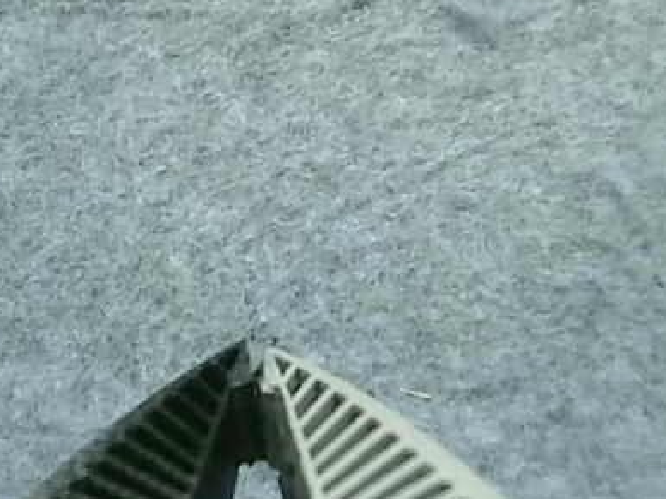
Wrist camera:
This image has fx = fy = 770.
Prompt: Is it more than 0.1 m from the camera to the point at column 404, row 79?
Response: yes

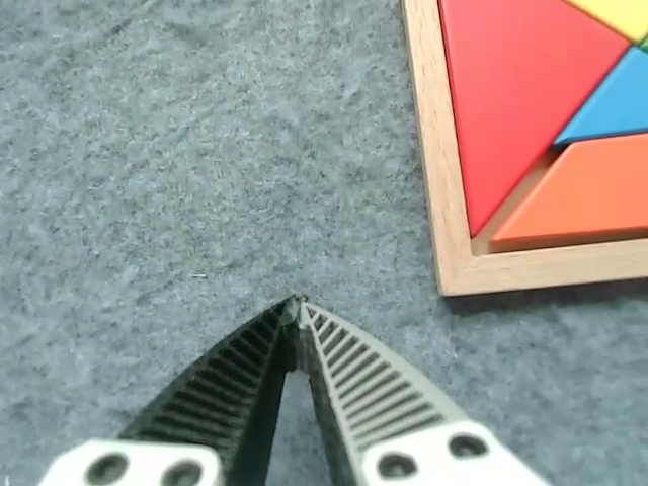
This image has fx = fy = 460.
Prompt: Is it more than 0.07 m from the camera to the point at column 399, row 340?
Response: yes

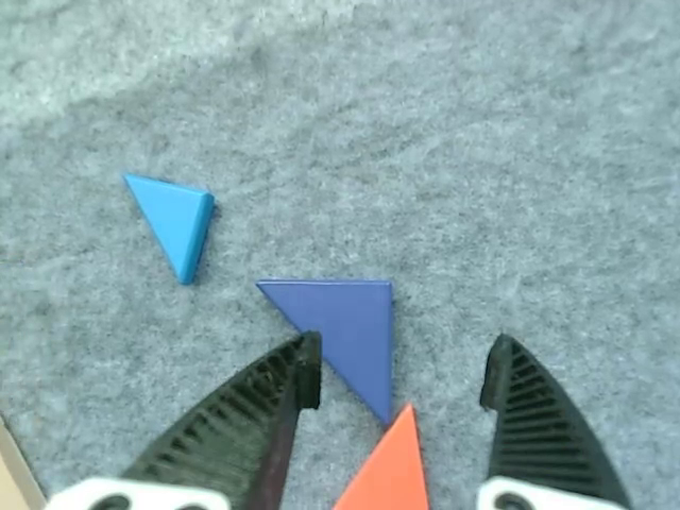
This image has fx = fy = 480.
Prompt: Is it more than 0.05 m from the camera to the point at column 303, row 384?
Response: yes

